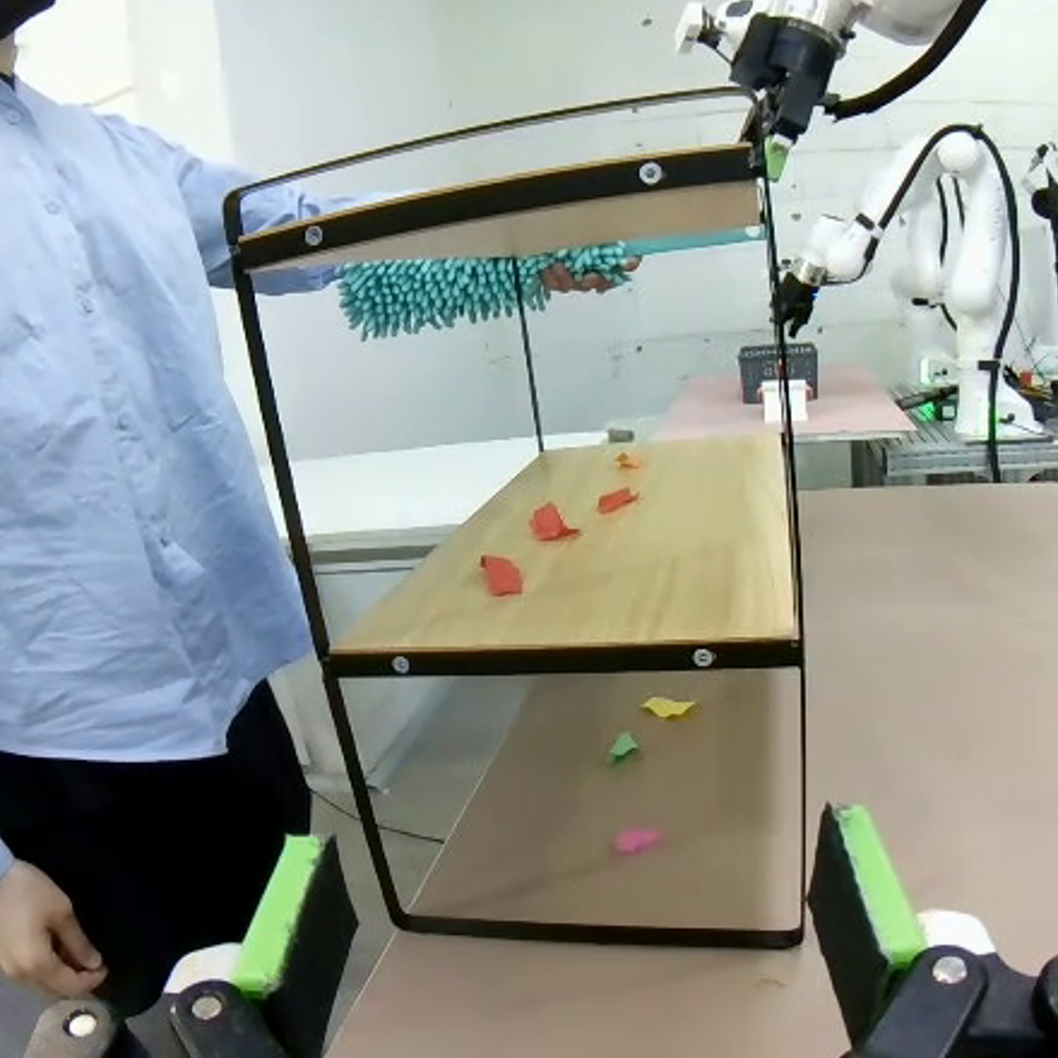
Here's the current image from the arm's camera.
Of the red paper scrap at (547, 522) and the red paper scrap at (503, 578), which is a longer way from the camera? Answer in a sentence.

The red paper scrap at (547, 522) sits farther back.

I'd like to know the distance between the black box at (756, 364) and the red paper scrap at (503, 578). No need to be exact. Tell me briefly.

Approximately 195 centimetres.

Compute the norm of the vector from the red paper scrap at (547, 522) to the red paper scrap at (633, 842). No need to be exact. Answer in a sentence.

They're about 19 centimetres apart.

